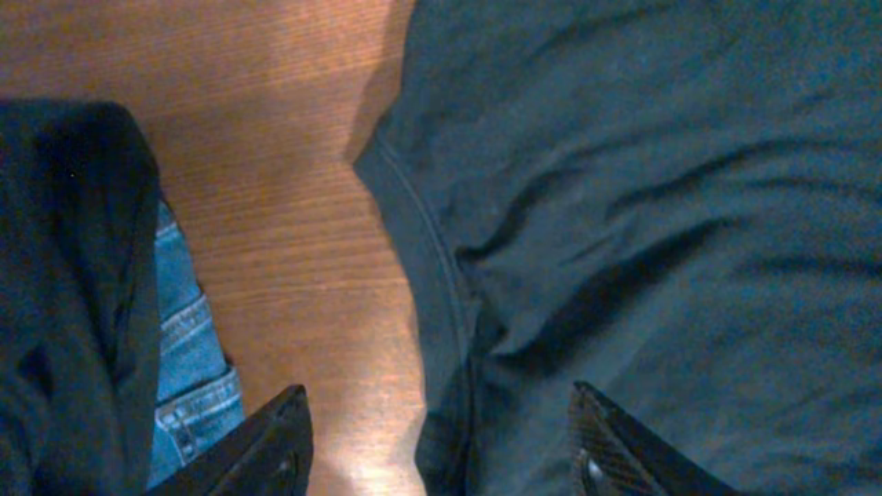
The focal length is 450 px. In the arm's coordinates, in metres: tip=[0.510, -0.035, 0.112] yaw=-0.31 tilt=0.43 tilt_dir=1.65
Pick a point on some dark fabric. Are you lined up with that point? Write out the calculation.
Dark fabric: pixel (620, 160)
Going straight down, the gripper lands at: (483, 307)
Offset right in the picture ≈ 0.059 m
Offset up in the picture ≈ 0.067 m
Picture right, in the arm's axes = (cos(yaw), sin(yaw)) = (cos(-0.31), sin(-0.31)) = (0.952, -0.305)
Picture up, in the arm's axes = (-sin(yaw), cos(yaw)) = (0.305, 0.952)
Move = offset right × picture right + offset up × picture up = 0.059 × (0.952, -0.305) + 0.067 × (0.305, 0.952) = (0.077, 0.046) m
New position = tip + move = (0.510, -0.035) + (0.077, 0.046) = (0.587, 0.011) m
Distance to move = √(0.077² + 0.046²) = 0.090 m
Lined up (within 0.02 m)? 0.090 ≥ 0.02, so no
